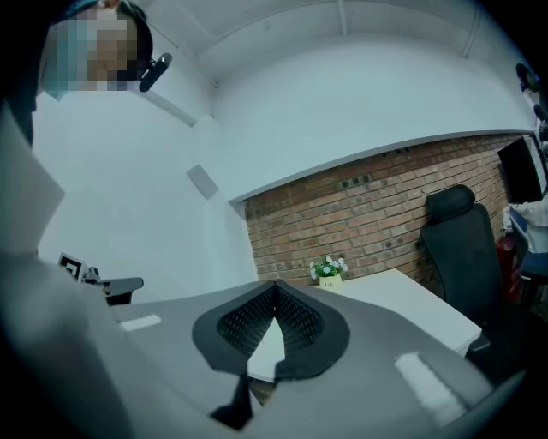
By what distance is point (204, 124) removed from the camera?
80.0 centimetres

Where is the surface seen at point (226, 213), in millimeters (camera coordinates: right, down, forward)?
(-329, -28, 815)

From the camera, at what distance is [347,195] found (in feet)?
2.307

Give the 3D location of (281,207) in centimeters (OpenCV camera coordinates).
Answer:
(3.2, -6.9, 85.4)

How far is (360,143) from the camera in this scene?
551 millimetres

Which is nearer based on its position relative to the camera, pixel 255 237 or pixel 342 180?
pixel 342 180

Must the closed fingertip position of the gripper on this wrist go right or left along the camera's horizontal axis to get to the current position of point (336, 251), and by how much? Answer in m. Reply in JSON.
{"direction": "right", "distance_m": 0.358}

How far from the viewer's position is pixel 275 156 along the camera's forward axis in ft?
2.375

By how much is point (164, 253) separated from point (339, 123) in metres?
1.155

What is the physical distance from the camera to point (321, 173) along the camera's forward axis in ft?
2.520

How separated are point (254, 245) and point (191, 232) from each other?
429 millimetres

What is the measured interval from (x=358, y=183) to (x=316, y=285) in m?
0.662

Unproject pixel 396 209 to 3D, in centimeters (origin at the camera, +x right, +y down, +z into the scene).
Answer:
(68.6, -4.4, 58.4)

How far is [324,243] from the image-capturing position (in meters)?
0.732

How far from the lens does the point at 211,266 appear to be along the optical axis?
71.8cm

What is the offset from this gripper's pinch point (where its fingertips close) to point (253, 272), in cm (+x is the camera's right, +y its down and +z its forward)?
(-15.4, 33.6, 75.8)

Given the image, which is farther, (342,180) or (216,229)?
(216,229)

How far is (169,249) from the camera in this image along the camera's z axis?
53.7 centimetres

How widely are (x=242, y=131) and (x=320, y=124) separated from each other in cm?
55.6

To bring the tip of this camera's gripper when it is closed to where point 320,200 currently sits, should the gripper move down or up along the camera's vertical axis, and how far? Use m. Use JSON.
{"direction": "up", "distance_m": 0.158}

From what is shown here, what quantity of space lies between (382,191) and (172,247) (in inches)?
47.12

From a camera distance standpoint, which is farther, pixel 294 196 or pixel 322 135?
pixel 294 196

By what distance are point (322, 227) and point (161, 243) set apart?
0.878 m

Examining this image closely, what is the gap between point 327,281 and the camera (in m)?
0.611

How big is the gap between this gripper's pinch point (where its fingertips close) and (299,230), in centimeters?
70.7
